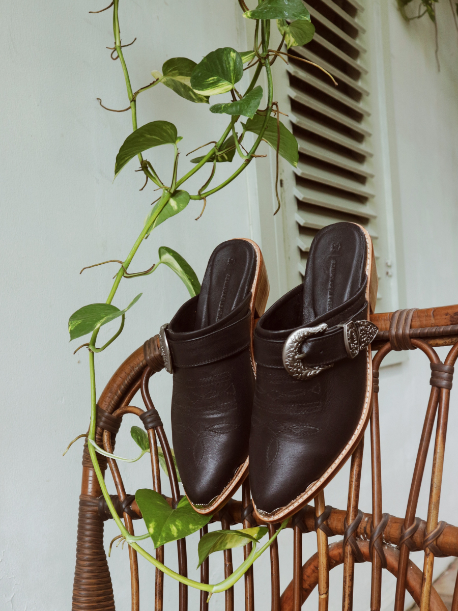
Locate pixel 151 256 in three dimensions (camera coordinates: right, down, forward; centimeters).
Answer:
(-13, -8, 87)

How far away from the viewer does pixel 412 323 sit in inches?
17.2

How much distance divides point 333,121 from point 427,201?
2.24 ft

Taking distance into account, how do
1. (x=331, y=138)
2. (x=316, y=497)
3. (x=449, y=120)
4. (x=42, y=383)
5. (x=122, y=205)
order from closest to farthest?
(x=316, y=497)
(x=42, y=383)
(x=122, y=205)
(x=331, y=138)
(x=449, y=120)

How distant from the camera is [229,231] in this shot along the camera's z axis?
102 centimetres

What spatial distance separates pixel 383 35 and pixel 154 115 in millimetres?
1037

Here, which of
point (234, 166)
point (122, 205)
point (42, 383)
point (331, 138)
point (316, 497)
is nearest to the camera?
point (316, 497)

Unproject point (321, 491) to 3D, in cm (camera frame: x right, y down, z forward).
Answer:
(7, 15, 41)

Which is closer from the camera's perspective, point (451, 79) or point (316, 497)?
point (316, 497)

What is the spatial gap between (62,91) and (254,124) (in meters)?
0.34

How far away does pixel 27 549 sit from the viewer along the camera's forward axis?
2.15 ft

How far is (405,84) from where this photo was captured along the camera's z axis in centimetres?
175

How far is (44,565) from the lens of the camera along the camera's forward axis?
0.68 meters

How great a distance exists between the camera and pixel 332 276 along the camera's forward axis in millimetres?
503

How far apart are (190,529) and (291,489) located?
0.09m

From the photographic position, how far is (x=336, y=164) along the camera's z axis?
4.33 ft

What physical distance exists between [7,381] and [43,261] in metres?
0.17

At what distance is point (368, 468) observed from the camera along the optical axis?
1366mm

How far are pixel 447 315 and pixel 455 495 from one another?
1655 millimetres

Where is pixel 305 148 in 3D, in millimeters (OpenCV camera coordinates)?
(180, -367, 1200)

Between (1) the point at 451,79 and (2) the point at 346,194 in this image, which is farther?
(1) the point at 451,79

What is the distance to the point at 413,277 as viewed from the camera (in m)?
1.72

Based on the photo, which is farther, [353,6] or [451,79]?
[451,79]
